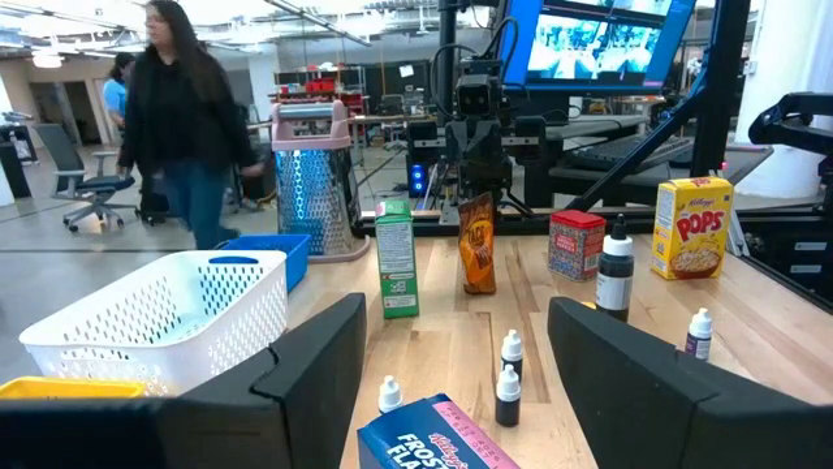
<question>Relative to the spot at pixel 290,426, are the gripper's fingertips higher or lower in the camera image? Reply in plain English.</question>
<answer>The gripper's fingertips are higher in the camera image.</answer>
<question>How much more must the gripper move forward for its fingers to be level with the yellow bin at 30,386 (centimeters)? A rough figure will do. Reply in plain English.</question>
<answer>Measured along the approach axis, the fingertips are short of the yellow bin at 30,386 by 16 centimeters.</answer>
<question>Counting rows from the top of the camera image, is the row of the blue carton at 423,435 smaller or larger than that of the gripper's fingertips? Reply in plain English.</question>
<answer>The row number is larger for the blue carton at 423,435.</answer>
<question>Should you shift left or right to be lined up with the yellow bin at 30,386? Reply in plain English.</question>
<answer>In the photo, the yellow bin at 30,386 is found to the left of the gripper.</answer>
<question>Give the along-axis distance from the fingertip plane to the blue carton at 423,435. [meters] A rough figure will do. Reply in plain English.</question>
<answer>Depth-wise, along the approach, the blue carton at 423,435 lies in front of the fingers by 0.03 meters.</answer>
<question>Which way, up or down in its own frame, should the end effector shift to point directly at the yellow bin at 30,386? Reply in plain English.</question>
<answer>To aim directly at the yellow bin at 30,386, the end effector must shift, in its own frame, down.</answer>
